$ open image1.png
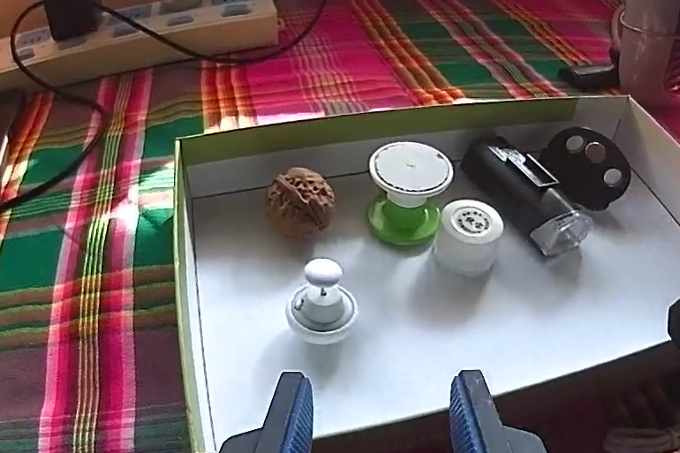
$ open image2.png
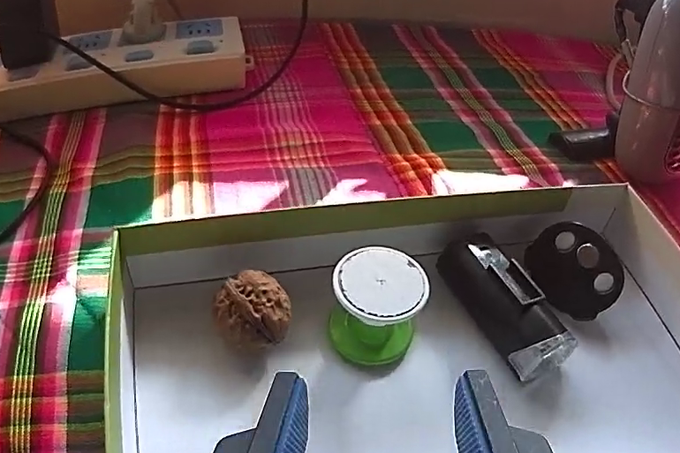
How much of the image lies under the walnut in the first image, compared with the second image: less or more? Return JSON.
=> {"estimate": "more"}
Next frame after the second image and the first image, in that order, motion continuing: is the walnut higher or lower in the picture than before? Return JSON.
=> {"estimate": "higher"}
